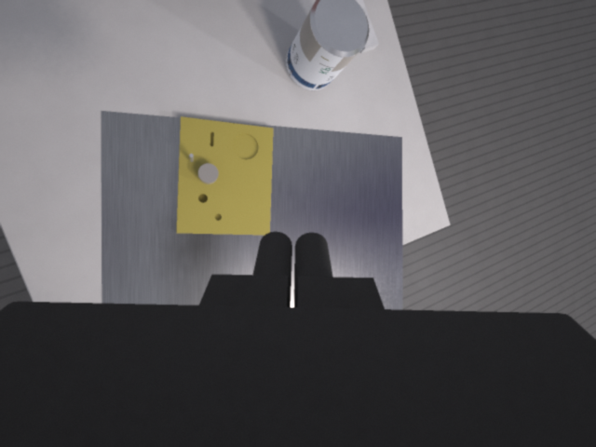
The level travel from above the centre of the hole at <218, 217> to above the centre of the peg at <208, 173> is 5.6cm.
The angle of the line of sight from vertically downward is 18°.
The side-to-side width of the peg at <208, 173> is 2.4cm.
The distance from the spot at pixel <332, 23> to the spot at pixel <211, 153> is 20.9cm.
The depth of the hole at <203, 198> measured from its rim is 1.1cm.
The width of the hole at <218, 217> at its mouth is 0.9cm.
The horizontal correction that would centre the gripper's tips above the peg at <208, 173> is 7.7cm.
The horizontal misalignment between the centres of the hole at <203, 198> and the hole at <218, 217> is 3.1cm.
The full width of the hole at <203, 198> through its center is 1.2cm.
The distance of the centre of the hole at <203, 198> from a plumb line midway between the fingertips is 5.2cm.
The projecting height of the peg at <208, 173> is 1.5cm.
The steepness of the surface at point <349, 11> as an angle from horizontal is 0°.
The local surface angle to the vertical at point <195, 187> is 90°.
